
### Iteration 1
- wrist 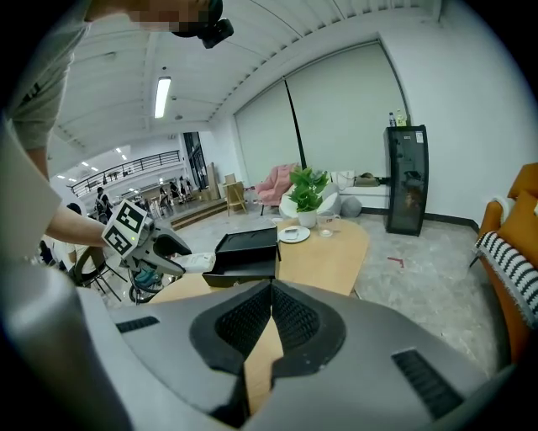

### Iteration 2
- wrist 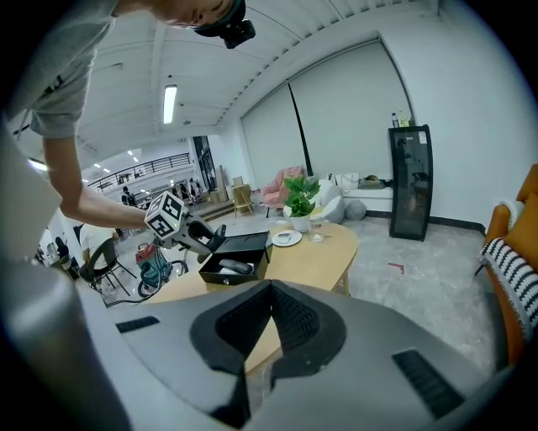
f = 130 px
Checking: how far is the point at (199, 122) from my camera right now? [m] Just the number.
2.9
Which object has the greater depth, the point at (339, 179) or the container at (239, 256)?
point at (339, 179)
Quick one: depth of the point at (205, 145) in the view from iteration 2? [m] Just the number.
5.4
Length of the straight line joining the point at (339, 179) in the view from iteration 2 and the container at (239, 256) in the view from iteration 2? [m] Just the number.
1.9
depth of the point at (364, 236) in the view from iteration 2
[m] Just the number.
1.2
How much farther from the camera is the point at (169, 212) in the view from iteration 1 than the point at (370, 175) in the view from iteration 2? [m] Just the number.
2.6
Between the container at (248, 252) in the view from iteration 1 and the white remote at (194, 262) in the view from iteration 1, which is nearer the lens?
white remote
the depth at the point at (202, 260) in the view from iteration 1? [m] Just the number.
0.3
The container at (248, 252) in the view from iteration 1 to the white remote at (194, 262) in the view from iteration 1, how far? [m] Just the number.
0.2
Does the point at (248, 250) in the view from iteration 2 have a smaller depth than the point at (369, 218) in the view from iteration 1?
yes
